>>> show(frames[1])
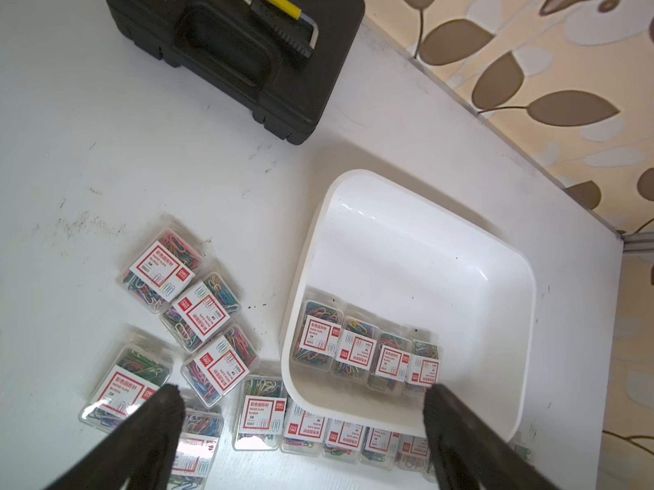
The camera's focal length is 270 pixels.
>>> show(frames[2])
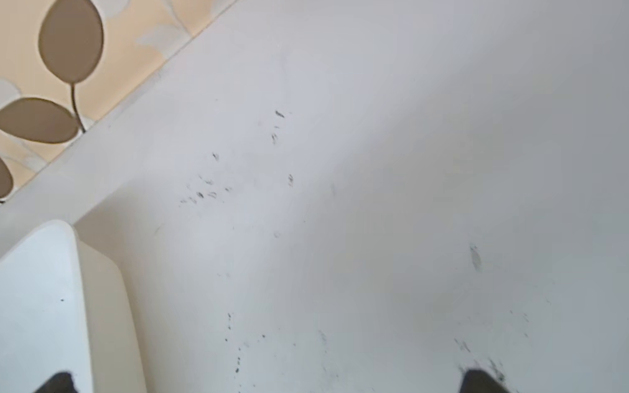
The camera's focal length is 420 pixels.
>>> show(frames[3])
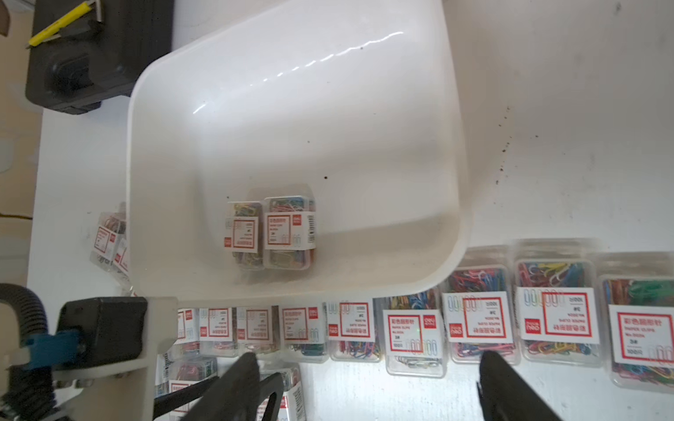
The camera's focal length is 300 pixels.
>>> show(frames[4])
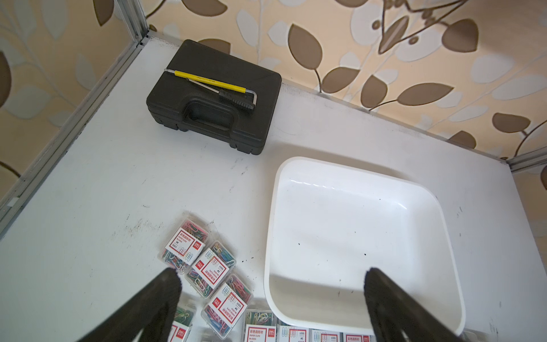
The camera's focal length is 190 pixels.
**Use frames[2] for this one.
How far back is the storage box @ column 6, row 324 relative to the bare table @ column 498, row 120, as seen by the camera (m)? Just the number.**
0.069

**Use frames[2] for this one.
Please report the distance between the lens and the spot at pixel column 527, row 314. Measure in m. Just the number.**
0.232

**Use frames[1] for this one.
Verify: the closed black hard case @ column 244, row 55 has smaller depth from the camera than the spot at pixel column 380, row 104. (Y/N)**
Y

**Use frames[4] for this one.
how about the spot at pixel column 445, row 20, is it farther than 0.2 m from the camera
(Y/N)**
Y

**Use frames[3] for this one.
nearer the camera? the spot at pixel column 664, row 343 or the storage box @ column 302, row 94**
spot at pixel column 664, row 343

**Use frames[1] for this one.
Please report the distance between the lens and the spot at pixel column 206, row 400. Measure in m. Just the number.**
0.270

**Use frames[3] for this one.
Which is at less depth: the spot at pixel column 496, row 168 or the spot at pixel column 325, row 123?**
spot at pixel column 496, row 168

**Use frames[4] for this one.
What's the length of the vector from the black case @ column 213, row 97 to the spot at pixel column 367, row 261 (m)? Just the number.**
0.433

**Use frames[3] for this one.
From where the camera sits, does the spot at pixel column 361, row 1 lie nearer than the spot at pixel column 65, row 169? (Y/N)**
Y

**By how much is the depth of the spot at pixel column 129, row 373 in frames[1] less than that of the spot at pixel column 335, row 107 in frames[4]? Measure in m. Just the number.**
0.289

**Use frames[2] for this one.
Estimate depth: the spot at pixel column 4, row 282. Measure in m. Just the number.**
0.332

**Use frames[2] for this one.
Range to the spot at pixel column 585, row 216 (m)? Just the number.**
0.240

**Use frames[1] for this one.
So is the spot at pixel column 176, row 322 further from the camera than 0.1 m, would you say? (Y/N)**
Y

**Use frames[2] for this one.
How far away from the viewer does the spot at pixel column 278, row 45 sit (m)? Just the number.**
0.415

